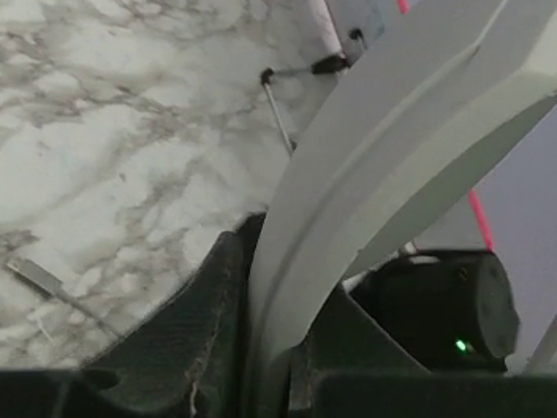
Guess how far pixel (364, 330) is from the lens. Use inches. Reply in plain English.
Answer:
From the viewpoint of this photo, pixel (364, 330) is 3.6 inches away.
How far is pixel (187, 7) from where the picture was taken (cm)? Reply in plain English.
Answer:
Relative to the camera, pixel (187, 7) sits at a depth of 77.4 centimeters.
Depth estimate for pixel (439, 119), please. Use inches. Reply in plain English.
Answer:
The depth of pixel (439, 119) is 3.3 inches.
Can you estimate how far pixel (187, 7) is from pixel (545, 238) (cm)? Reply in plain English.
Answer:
The 3D distance between pixel (545, 238) and pixel (187, 7) comes to 54.2 centimeters.
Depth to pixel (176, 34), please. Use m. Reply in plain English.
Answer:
Seen from the camera, pixel (176, 34) lies at a depth of 0.751 meters.
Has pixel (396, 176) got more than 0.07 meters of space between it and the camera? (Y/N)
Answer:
Y
